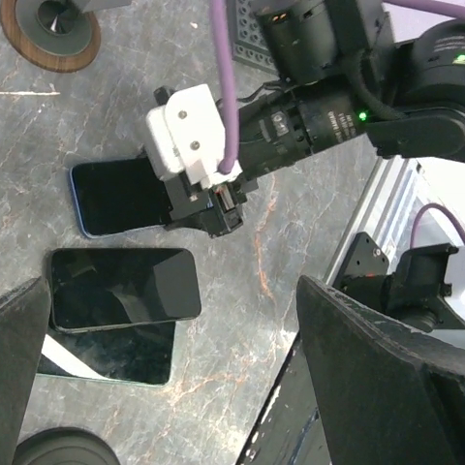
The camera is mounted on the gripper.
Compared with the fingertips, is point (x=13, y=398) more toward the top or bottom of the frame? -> bottom
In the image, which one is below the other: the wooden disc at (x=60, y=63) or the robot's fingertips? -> the robot's fingertips
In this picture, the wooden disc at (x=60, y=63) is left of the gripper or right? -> left
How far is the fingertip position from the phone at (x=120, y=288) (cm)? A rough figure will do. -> 23
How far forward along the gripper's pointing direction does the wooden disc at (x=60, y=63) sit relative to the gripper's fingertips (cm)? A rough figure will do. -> 29
